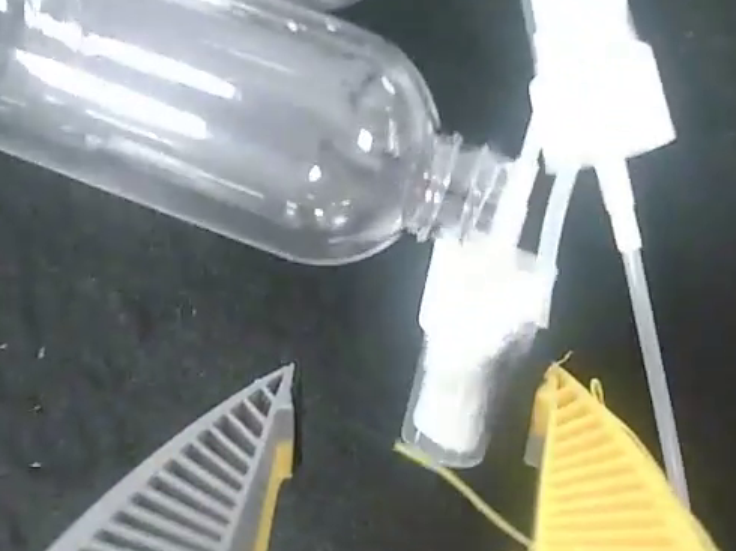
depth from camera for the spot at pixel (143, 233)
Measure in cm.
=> 16.2 cm.
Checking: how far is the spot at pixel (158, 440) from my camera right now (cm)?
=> 16.2 cm.
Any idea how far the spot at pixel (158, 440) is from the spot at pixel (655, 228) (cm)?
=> 12.2 cm.
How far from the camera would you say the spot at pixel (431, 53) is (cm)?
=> 15.2 cm.
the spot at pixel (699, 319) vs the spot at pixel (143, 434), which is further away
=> The spot at pixel (143, 434).
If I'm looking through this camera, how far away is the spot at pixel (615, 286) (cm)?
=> 14.4 cm.
